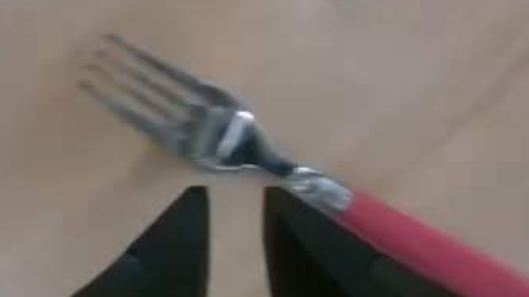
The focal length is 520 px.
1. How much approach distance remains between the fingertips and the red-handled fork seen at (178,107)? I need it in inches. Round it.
Approx. 3 in.
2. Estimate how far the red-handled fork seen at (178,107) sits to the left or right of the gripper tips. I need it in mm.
Should be 16 mm to the left.
